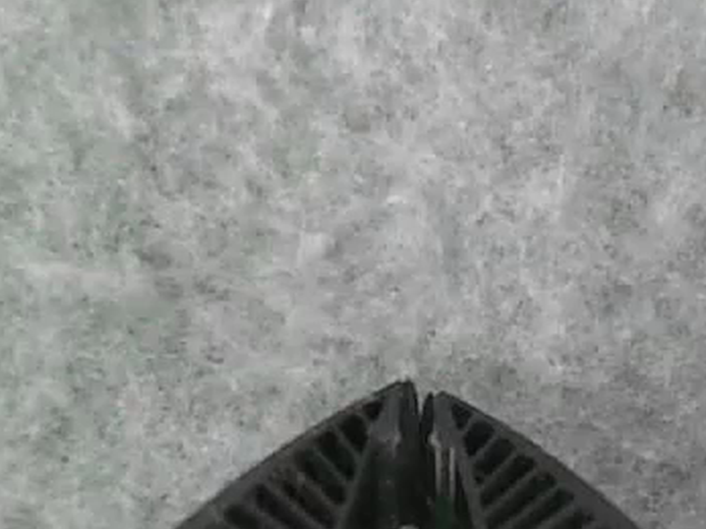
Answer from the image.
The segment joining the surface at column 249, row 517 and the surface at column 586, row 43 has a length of 3.4 inches.
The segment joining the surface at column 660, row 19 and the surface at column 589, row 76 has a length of 0.6 inches.
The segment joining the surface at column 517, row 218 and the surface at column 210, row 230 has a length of 1.8 inches.
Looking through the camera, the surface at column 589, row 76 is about 5.5 inches away.
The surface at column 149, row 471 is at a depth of 5.3 inches.
